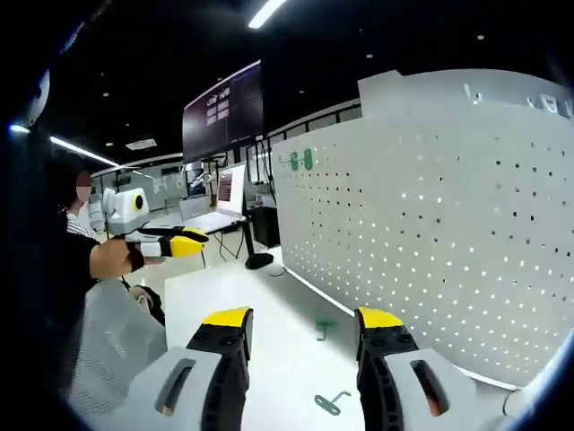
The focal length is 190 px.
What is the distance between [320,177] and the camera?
35.6cm

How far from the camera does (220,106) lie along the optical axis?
671mm

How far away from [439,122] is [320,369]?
381 mm

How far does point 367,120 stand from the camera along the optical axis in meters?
0.241

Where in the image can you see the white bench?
(233, 305)

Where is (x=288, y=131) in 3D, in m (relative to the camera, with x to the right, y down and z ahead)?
(-0.245, -2.372, 4.672)

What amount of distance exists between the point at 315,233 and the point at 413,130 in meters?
0.284

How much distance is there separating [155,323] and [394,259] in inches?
19.28

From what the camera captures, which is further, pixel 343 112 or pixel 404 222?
pixel 343 112

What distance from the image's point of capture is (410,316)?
0.767ft

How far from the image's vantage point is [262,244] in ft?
9.672

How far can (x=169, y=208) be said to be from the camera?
464.9 centimetres

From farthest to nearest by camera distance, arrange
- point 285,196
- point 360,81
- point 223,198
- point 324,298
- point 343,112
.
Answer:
point 343,112 > point 360,81 > point 223,198 > point 285,196 > point 324,298

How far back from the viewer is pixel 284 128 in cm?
471.9

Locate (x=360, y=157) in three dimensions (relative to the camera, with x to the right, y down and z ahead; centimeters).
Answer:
(9.6, -9.7, 27.0)

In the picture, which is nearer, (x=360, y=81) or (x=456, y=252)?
(x=456, y=252)

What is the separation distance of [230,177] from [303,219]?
599mm

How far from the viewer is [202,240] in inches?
10.32
